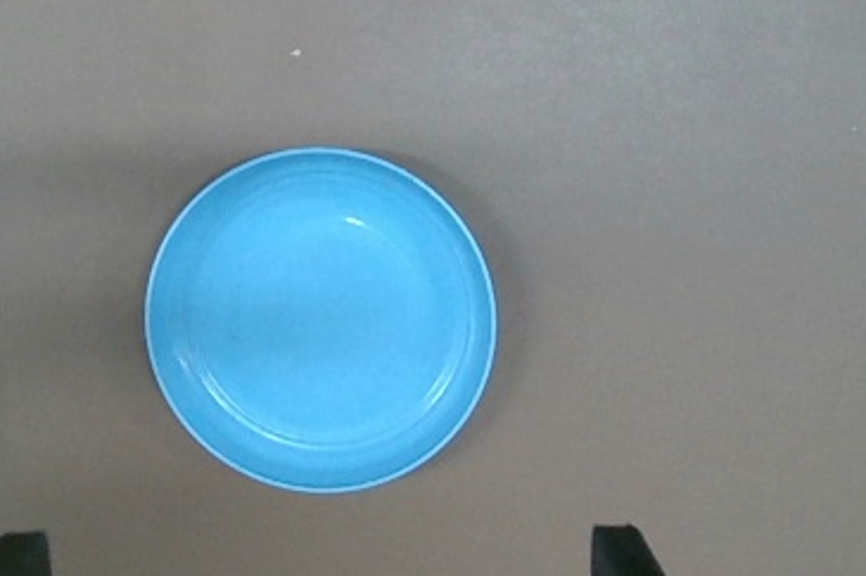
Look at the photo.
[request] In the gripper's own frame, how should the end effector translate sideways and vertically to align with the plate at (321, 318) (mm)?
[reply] 21 millimetres left; 46 millimetres down
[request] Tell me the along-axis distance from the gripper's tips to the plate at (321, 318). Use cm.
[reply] 36.6 centimetres
